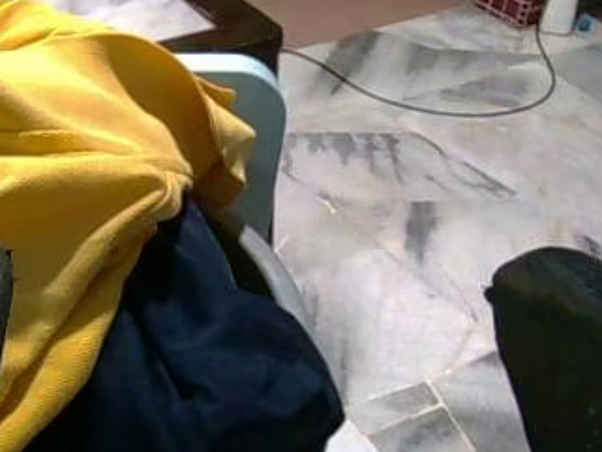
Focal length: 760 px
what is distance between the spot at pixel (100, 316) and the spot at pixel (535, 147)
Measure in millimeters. about 1340 mm
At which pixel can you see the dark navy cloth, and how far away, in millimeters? (154, 413), 245 mm
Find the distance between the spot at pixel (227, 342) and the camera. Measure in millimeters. about 266 mm
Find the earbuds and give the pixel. not in this picture
